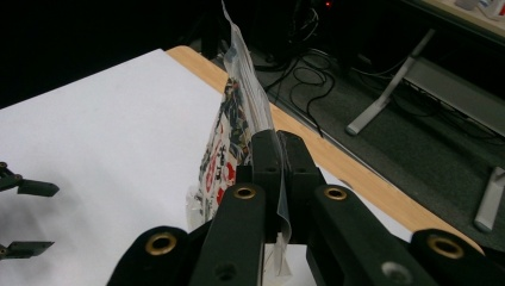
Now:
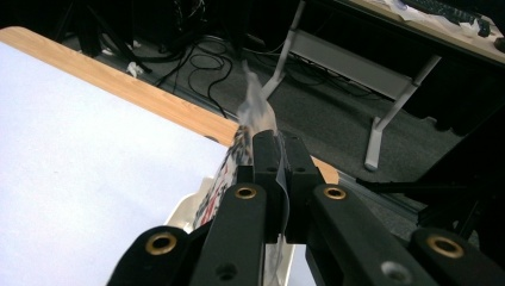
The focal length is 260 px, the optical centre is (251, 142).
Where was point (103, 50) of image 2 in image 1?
[218, 54]
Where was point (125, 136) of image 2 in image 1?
hidden
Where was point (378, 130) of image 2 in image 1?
[498, 184]
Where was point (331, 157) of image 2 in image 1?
[431, 203]
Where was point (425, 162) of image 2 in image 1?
out of view
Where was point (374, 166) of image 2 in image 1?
[487, 226]
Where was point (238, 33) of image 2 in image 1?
[349, 53]
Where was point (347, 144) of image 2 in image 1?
[453, 192]
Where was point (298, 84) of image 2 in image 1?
[403, 112]
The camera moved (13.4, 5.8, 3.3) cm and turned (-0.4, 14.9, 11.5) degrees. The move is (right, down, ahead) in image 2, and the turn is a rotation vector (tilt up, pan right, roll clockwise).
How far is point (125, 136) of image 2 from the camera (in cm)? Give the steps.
Match in image 1: hidden, so can't triangulate
Depth by eye ≈ 43.0 cm
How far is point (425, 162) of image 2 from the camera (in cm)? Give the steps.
Match in image 1: out of view, so can't triangulate
Depth by eye ≈ 153.2 cm
